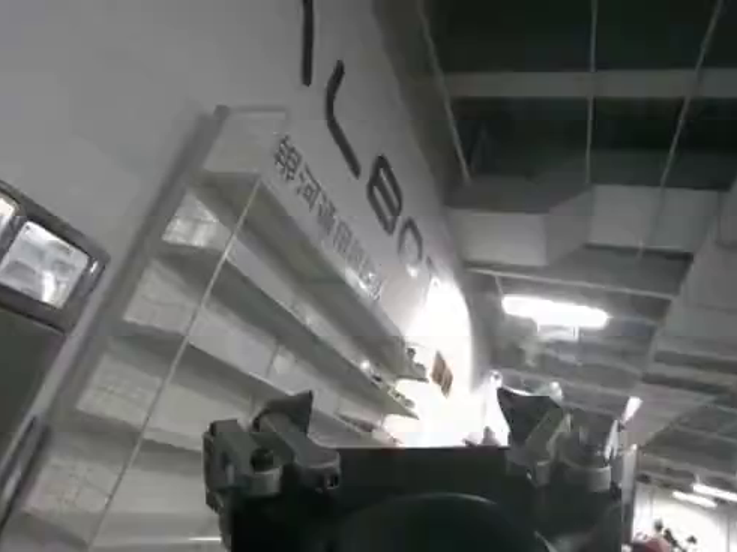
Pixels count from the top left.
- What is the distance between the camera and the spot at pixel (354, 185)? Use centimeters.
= 330.0
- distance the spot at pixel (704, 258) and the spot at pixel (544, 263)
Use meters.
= 1.494
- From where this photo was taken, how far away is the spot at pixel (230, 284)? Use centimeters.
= 205.0
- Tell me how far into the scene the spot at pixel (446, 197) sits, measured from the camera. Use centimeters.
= 510.0
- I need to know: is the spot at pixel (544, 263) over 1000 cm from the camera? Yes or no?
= no
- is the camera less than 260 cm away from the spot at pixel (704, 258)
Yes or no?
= no
